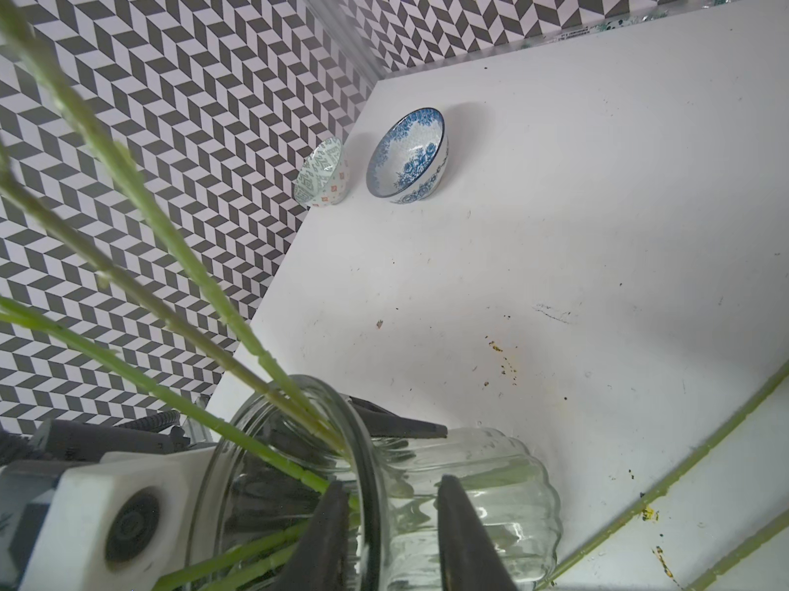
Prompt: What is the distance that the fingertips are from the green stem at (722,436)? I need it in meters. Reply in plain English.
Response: Distance from the fingertips to the green stem at (722,436): 0.238 meters.

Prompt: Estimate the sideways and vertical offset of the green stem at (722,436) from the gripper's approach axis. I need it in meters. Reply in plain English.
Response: It's 0.213 meters to the right and 0.066 meters down.

